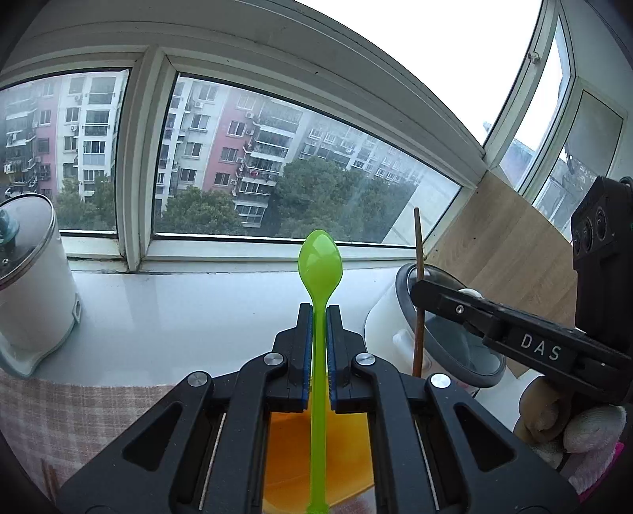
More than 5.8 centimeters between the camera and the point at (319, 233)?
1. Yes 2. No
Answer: 1
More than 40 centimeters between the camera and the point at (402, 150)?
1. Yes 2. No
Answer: 1
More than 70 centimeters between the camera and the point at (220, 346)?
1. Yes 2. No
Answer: 2
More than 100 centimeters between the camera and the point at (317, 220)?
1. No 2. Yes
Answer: 1
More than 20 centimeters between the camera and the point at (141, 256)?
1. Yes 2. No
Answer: 1
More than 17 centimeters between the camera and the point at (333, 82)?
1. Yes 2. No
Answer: 1
